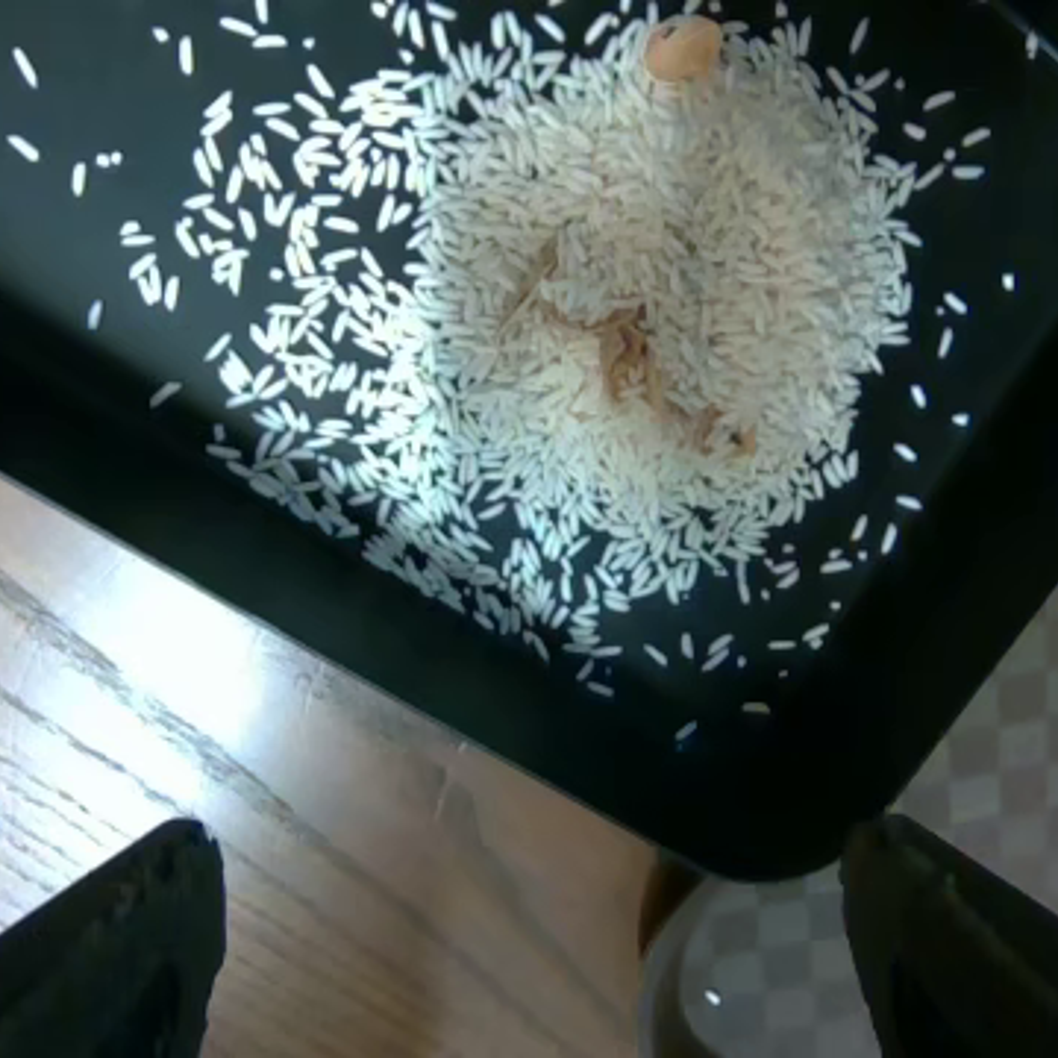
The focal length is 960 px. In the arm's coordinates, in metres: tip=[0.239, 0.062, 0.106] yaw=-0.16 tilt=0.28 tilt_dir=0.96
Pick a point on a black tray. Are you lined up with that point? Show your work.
Black tray: at (985, 559)
Spot straight below the gripper: (459, 576)
Error right in the image ≈ 0.110 m
Error up in the image ≈ 0.007 m
Image right, in the arm's axes = (cos(yaw), sin(yaw)) = (cos(-0.16), sin(-0.16)) = (0.987, -0.159)
Image up, in the arm's axes = (-sin(yaw), cos(yaw)) = (0.159, 0.987)
Move = error right × image right + error up × image up = 0.110 × (0.987, -0.159) + 0.007 × (0.159, 0.987) = (0.110, -0.011) m
New position = tip + move = (0.239, 0.062) + (0.110, -0.011) = (0.349, 0.051) m
Length of the move = √(0.110² + (-0.011)²) = 0.111 m
Lined up (within 0.02 m)? 0.111 ≥ 0.02, so no
